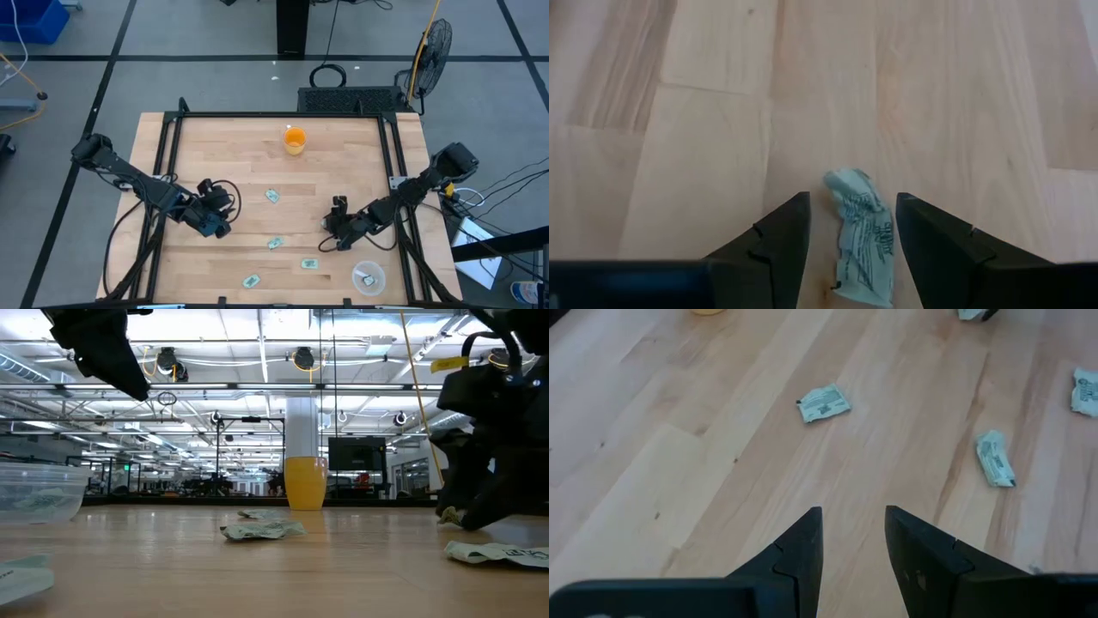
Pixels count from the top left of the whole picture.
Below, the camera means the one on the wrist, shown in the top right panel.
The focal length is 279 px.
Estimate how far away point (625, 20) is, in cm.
10.7
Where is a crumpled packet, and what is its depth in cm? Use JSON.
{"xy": [862, 236], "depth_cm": 10.2}
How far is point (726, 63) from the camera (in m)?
0.112
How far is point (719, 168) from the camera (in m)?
0.102
